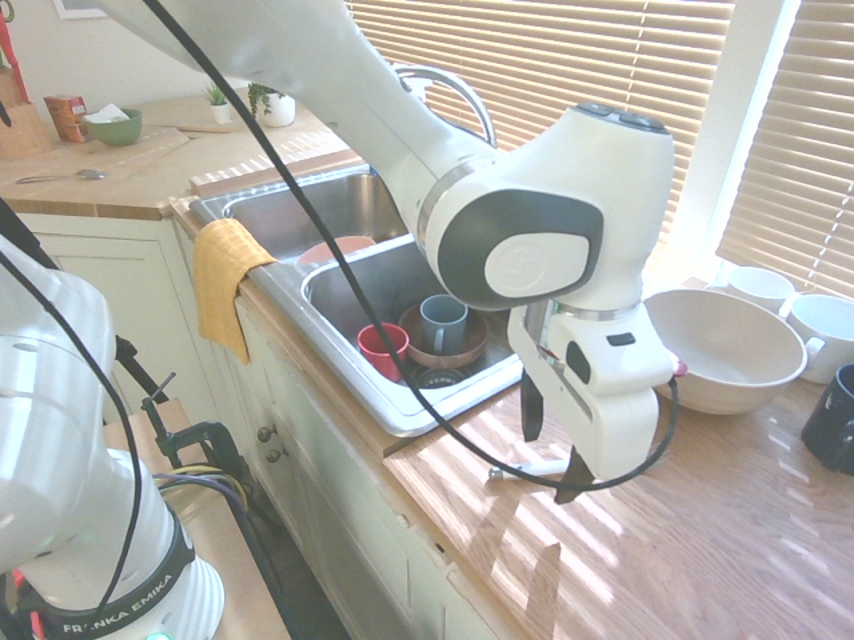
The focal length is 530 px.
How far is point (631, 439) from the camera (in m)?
0.382
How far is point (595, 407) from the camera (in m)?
0.379
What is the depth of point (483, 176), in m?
0.327
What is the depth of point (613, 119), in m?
0.323
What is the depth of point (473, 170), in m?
0.339
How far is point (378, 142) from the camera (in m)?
0.384
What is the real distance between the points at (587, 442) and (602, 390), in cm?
6.6
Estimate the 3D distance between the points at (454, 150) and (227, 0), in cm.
19.0
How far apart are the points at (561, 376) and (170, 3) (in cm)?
36.5
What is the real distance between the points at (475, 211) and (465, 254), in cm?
2.6
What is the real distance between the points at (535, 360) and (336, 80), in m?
0.292
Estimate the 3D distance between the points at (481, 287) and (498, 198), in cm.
5.6
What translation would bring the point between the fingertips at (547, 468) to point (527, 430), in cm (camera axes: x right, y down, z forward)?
-1.6, -3.5, 2.1
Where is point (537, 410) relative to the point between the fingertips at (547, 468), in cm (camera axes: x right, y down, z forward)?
-0.9, -5.9, 0.8
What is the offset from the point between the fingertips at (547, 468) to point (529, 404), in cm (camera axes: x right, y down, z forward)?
-1.9, -6.5, 0.1
